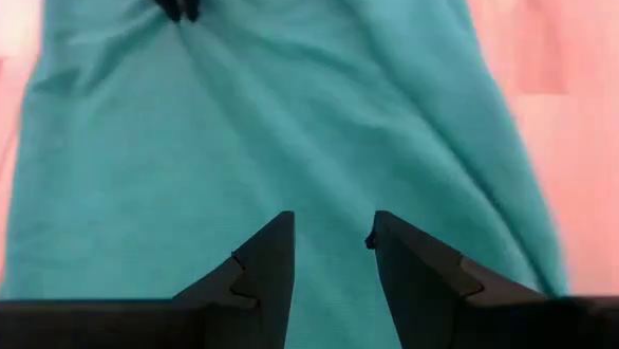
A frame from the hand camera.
Could you work out the distance between the cloth seen at <232, 135> and point <405, 298>, in inches? Roughly is fine. Use a full sentence. The distance from the cloth seen at <232, 135> to point <405, 298> is 6 in.
depth of the cloth seen at <232, 135>
Answer in inches. Roughly is fine. Use a full sentence. The distance between the camera and the cloth seen at <232, 135> comes out to 9 in.
the depth at point <251, 158>, in inches? Roughly is fine. Use a full sentence. Seen from the camera, point <251, 158> lies at a depth of 8 in.
Estimate depth: point <236, 139>. Answer in inches. Roughly is fine. Use a full sentence. Judging by eye, point <236, 139> is 8 in from the camera.
Point <251, 158> is how far from point <606, 80>, in inches? Roughly is fine. Use a full sentence. The 3D distance between point <606, 80> and point <251, 158> comes to 8 in.
At what distance from the camera does point <405, 298> appear, in inches? Roughly is fine. Use a full sentence. Looking through the camera, point <405, 298> is about 3 in away.
Tell me the distance from the viewpoint to point <73, 212>. Answer in inches. Roughly is fine. Use a full sentence. The estimated depth of point <73, 212> from the camera is 9 in.
Point <250, 47> is it farther from camera than point <606, 80>? True or false? true
